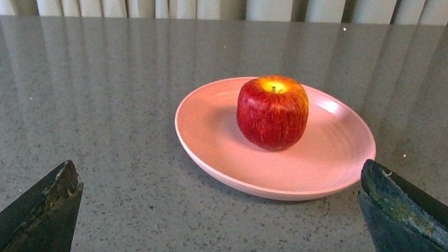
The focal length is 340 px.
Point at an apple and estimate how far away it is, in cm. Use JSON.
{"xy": [272, 113], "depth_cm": 30.2}
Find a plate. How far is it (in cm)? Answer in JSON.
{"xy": [209, 133], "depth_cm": 36.1}
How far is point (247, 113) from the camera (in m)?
0.319
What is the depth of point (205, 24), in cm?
70.0
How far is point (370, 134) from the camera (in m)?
0.325
